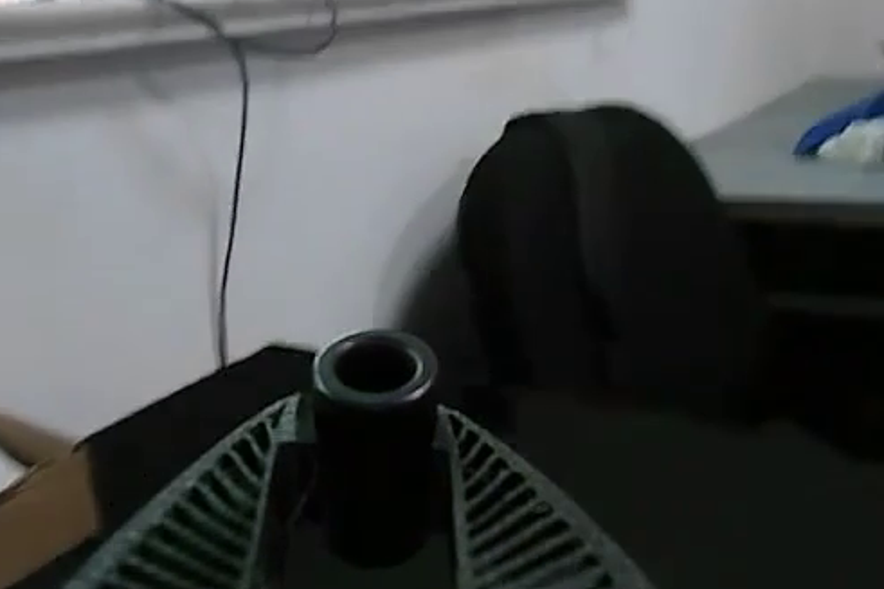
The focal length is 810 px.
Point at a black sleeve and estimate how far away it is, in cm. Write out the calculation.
Location: (369, 469)
Edge pixels: (374, 330), (374, 566)
Span in pixels = 566 − 330 = 236 px
Physical span ≈ 3.8 cm
Distance = focal length × physical span ÷ span in pixels = 810 × 3.8 ÷ 236 = 13.0 cm
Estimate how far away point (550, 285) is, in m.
0.763
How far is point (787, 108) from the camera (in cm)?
162.3
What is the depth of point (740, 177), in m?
1.133
